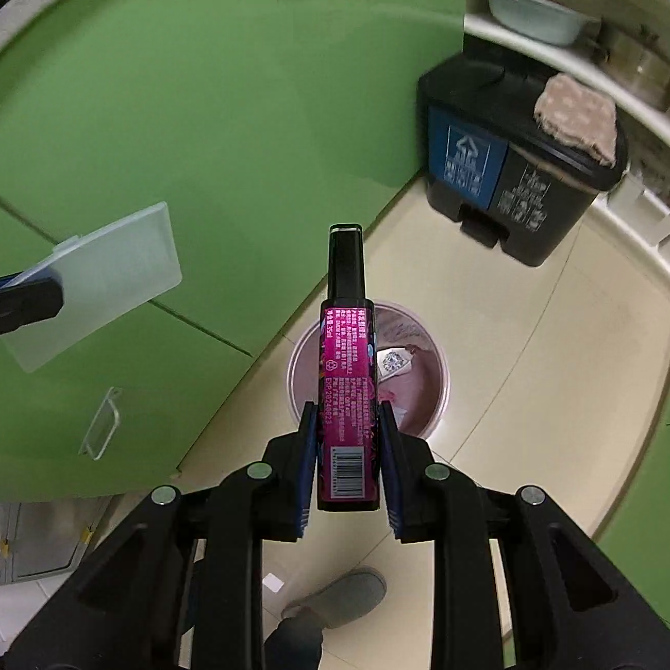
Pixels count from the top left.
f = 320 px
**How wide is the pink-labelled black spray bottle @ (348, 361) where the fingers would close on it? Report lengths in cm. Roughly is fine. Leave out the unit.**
2

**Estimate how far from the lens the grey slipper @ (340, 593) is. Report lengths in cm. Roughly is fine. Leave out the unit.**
51

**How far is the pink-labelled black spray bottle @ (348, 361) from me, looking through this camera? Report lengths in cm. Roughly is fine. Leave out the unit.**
12

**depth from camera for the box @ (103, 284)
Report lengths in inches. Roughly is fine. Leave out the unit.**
4

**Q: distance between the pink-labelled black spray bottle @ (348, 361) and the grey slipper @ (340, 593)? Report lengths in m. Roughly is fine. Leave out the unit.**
0.67

